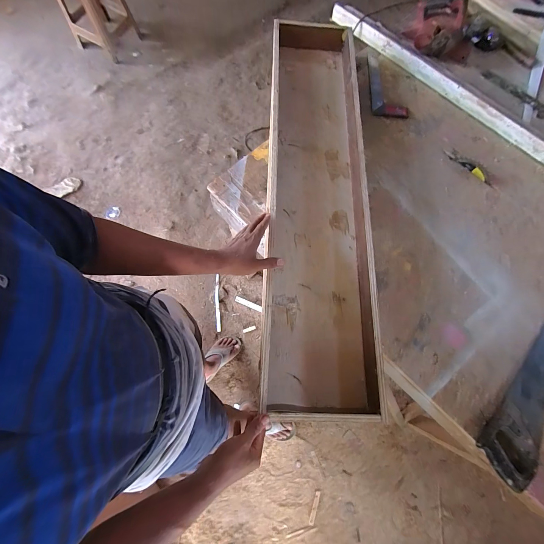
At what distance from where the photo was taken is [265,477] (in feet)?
3.780

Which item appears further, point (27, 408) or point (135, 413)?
point (135, 413)

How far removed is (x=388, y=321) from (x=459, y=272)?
0.256 m

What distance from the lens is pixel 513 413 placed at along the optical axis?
587 millimetres

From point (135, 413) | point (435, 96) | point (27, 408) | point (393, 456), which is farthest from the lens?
point (393, 456)

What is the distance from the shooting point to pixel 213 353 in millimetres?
1271

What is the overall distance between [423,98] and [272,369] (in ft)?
3.329

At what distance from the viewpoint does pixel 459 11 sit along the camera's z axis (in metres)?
0.842

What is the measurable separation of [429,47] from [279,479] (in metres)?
1.803

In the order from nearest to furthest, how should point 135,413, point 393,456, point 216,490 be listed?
point 135,413 < point 216,490 < point 393,456

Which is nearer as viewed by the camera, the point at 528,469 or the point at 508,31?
the point at 528,469

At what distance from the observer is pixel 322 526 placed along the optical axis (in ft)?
3.560

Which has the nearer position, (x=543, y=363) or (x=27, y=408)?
(x=27, y=408)

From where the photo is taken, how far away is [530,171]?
32.01 inches

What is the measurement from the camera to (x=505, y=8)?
0.948 metres

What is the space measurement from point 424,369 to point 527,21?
1.319m

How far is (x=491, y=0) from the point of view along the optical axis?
94.5cm

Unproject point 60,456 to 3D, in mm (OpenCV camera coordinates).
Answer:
(-165, 145, 202)

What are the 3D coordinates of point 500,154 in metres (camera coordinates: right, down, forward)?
(0.723, -0.371, 0.817)

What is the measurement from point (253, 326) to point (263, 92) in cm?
162.3

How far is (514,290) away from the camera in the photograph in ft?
2.257

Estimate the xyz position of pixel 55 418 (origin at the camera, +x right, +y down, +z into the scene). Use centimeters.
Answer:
(-17.1, 11.6, 20.4)

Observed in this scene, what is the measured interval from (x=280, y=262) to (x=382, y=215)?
391 mm
